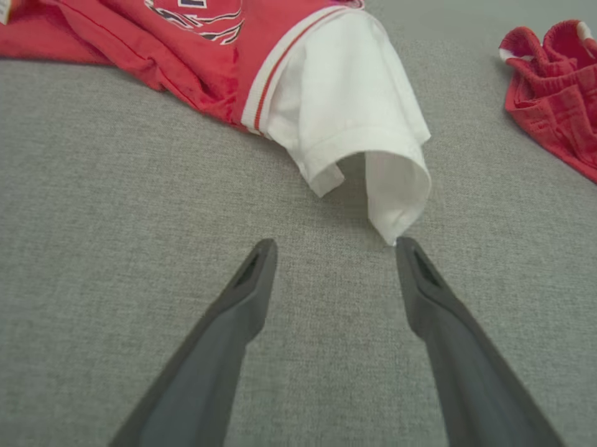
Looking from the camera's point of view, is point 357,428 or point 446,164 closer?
point 357,428

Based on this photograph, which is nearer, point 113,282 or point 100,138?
point 113,282

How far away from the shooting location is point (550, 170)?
18.4cm

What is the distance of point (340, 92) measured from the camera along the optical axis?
0.129m

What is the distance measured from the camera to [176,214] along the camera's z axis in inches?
5.81

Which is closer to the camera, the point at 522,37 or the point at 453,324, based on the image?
the point at 453,324

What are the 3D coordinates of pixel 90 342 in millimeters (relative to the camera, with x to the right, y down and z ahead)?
(-80, 46, 123)

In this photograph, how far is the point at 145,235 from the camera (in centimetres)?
14.2

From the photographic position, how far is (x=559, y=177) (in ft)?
0.594

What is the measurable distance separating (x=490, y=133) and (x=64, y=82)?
0.883 ft

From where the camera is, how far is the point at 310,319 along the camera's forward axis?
12.8 centimetres

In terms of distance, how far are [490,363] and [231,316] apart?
0.058m

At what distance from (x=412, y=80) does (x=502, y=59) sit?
0.098 m

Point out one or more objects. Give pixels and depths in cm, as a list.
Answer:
- plain white sleeve (349,94): 12.7 cm

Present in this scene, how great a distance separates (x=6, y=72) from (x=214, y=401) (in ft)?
0.781

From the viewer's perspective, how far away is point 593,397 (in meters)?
0.119

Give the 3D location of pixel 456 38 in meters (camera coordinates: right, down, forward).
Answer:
(0.152, -0.180, 0.281)

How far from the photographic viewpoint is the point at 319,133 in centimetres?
12.5
